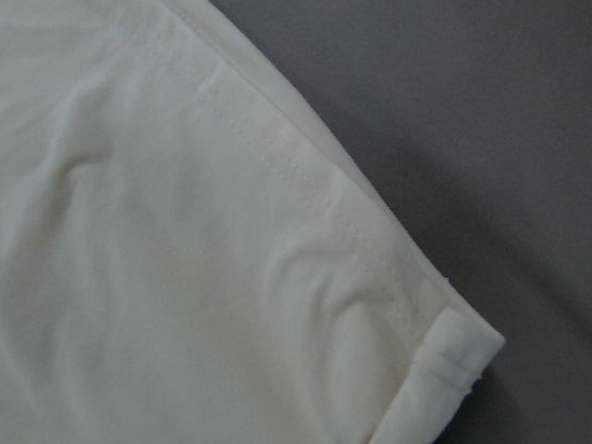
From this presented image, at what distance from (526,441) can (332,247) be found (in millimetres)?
101

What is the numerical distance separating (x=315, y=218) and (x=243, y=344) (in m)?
0.057

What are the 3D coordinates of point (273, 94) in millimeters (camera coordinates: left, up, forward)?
(9, 50, 195)

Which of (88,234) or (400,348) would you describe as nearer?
(400,348)

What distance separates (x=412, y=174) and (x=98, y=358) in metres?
0.150

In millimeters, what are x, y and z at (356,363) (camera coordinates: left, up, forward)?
(-20, -48, 167)

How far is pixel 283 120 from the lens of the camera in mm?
191

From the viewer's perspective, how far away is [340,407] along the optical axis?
0.554 feet

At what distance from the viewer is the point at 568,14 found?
18.0 centimetres

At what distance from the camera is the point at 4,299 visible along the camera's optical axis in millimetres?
220

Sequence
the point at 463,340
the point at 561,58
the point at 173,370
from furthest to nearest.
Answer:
the point at 173,370 > the point at 561,58 > the point at 463,340

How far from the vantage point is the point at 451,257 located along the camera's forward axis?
18.7 centimetres

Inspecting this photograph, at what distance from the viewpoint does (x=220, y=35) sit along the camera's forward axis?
8.22 inches

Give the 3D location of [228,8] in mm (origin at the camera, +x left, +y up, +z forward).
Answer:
(28, 89, 209)

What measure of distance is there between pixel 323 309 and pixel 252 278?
3.4 cm

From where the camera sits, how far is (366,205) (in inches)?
6.69

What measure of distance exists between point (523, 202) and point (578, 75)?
5.0 centimetres

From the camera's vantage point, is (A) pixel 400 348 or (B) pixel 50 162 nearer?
(A) pixel 400 348

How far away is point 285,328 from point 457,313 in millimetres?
63

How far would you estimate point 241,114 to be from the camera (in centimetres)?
20.2

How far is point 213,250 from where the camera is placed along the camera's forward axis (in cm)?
20.3

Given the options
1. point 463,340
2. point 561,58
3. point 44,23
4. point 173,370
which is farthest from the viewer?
point 44,23
